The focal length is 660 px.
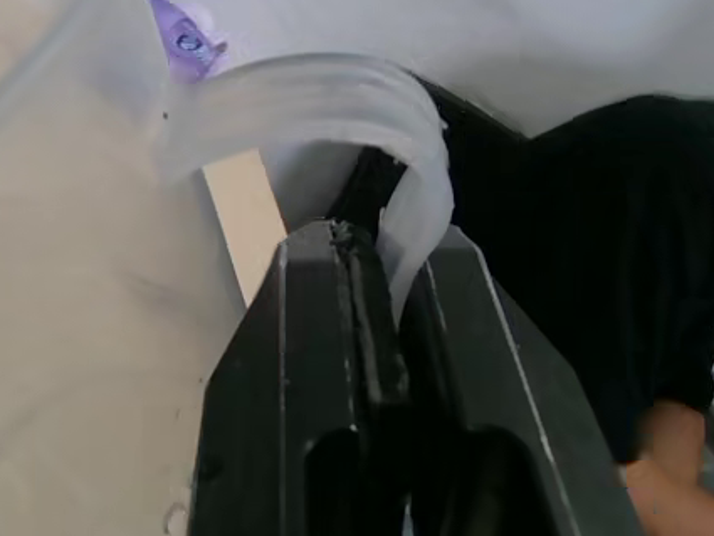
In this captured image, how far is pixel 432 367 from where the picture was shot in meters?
0.063

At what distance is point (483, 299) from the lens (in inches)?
2.63

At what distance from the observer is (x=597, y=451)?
0.062 metres

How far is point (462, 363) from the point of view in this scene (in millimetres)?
62

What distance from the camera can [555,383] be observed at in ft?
0.206

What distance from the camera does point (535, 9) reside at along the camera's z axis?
0.870m

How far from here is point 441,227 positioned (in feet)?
0.235

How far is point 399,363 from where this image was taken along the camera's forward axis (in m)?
0.064

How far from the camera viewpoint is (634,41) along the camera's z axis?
91.7 cm
